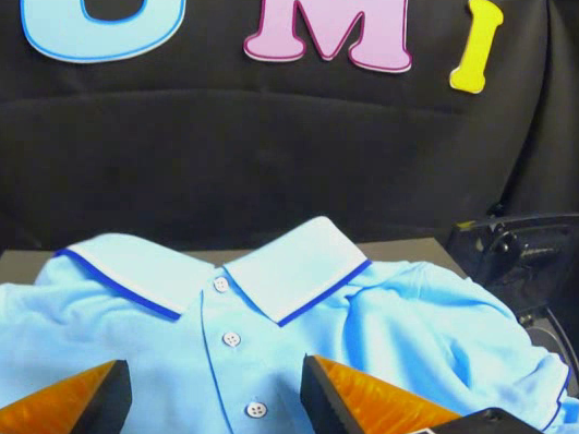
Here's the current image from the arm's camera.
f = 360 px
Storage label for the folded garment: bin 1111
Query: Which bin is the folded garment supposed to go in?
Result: It should go in bin 1111.
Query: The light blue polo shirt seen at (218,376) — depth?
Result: 0.143 meters.
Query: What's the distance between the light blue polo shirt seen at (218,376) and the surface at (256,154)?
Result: 0.588 meters.
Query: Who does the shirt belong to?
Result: The photo can't tell us who owns the shirt.
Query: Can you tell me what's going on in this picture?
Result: A light blue collared shirt with blue trim lies spread out in front of a black cloth with colourful letters on it, while a gripper's orange and black fingers reach in from the bottom.
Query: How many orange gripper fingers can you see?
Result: There are two orange gripper fingers in view.
